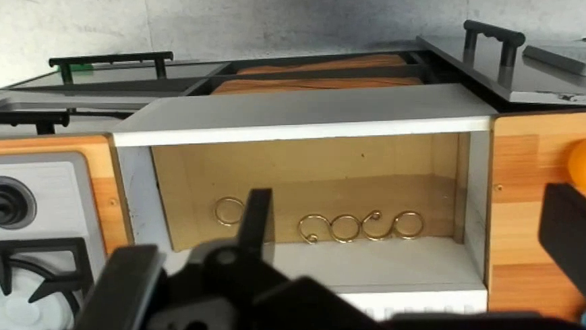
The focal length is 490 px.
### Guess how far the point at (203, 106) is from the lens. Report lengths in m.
0.497 meters.

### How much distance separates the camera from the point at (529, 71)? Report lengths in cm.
44.7 centimeters.

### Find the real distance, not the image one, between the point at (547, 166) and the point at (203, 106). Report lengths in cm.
31.7 centimeters.

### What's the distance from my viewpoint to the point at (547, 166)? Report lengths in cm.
37.4 centimeters.

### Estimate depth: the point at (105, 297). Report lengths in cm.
10.2 centimeters.

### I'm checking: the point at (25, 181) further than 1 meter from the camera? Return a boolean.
False

